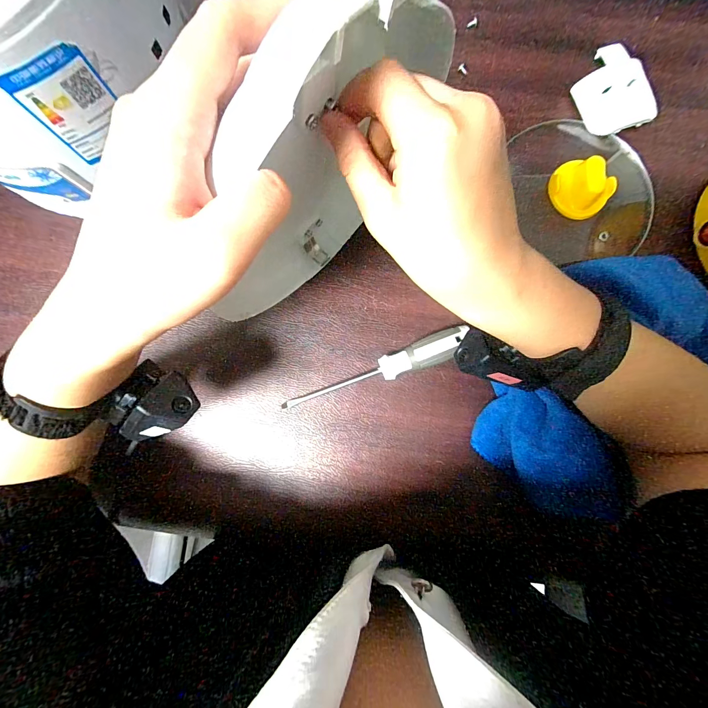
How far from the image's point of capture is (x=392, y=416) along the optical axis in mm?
313

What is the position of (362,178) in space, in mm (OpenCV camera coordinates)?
(4, -86, 159)

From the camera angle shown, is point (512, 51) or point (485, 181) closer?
point (485, 181)

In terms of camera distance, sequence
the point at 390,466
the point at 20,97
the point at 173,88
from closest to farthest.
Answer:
the point at 173,88
the point at 20,97
the point at 390,466

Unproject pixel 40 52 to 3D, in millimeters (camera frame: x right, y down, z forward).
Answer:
(-163, -157, 170)

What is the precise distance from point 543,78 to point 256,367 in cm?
41.5

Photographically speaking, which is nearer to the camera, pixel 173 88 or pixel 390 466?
pixel 173 88

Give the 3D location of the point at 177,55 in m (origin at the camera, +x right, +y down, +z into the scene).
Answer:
(-0.059, -0.100, 0.110)

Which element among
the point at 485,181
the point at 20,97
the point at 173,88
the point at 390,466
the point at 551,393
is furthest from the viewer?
the point at 390,466

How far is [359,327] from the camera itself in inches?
12.61

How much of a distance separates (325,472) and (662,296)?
1.209 ft

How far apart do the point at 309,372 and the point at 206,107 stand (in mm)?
228

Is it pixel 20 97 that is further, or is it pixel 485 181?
pixel 20 97

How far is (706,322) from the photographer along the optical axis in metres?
0.315

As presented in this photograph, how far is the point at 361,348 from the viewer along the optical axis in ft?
1.045

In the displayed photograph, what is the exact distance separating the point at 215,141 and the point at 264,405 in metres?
0.234

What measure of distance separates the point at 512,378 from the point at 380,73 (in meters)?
0.212

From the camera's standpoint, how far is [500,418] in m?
0.293

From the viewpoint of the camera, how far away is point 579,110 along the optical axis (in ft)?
1.077

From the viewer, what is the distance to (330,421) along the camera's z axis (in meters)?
0.313

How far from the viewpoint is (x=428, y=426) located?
312 millimetres

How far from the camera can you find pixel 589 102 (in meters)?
0.326
